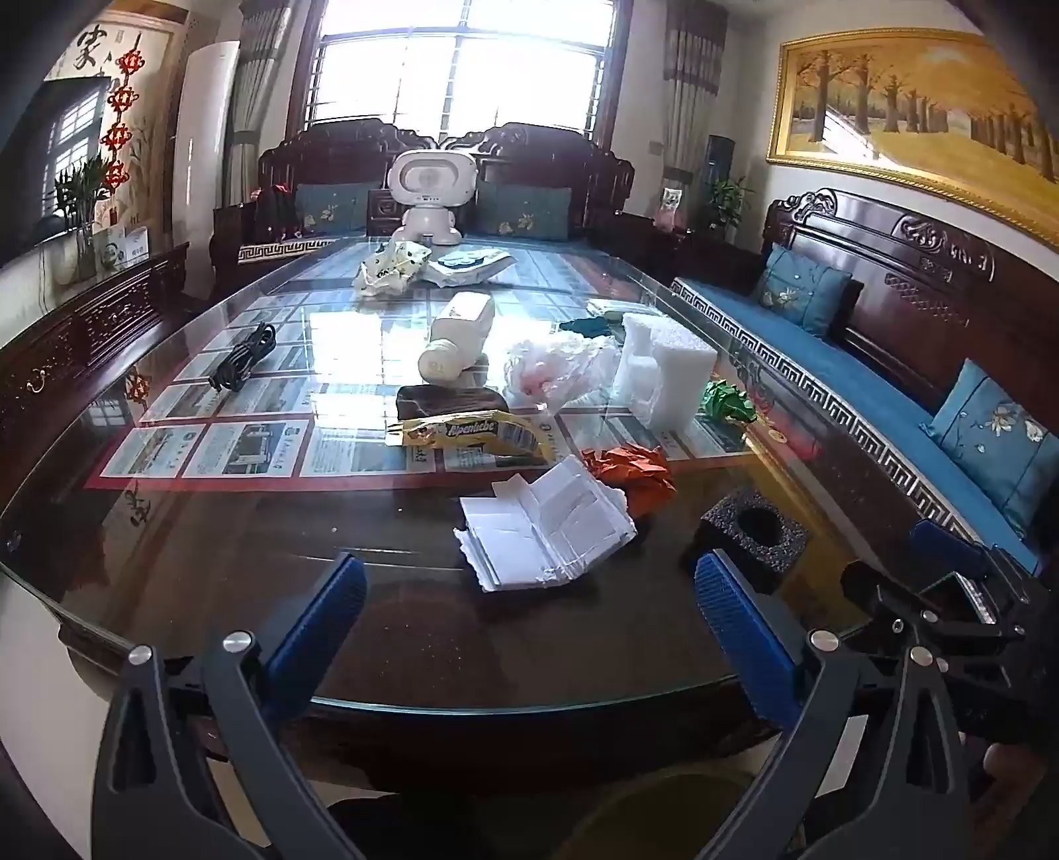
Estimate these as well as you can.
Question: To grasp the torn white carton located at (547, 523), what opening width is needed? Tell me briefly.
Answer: About 3.5 inches.

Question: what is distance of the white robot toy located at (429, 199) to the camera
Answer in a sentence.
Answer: The depth is 38.9 inches.

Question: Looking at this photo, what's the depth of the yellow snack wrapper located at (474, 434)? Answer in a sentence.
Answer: The depth is 10.5 inches.

